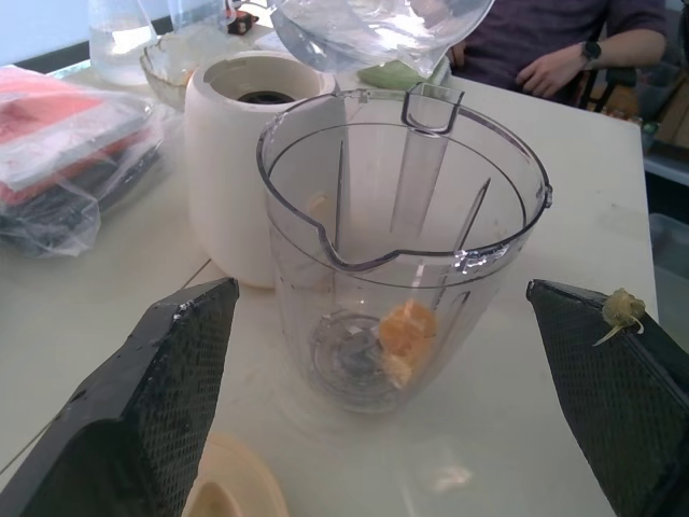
From the camera, how far is the surface at <489, 259>? [centimeters]
15.0 centimetres.
State how much farther from the camera the surface at <272, 421> is than the surface at <504, 199>. [centimeters]
7.2 centimetres.
the surface at <121, 80> further than 110 centimetres from cam
No.
Judging by depth only, is the surface at <396, 465> nearer to the viewer than the surface at <572, 306>?
No.
Check whether the distance from the camera to the surface at <27, 169> exceeds 20 centimetres.
Yes.
How far is the surface at <396, 465> from the surface at <272, 421>? [centimeters]
8.5 centimetres.
